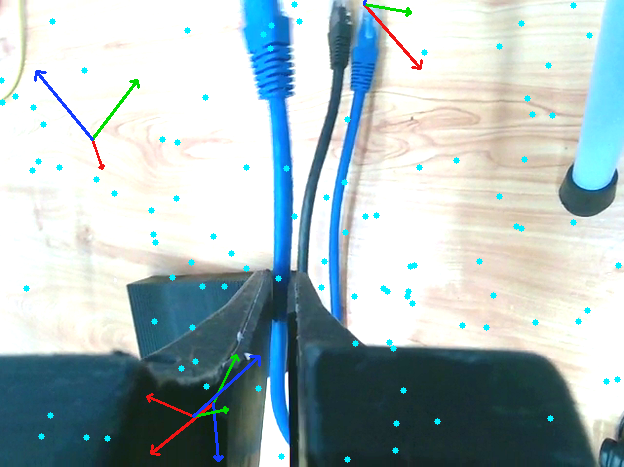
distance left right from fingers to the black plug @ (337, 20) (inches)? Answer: Seen from the wrist camera, the black plug @ (337, 20) is offset from the fingertips by 1.2 in to the right.
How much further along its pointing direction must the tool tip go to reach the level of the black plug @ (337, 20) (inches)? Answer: To be level with the black plug @ (337, 20), the gripper must still advance 5.8 in.
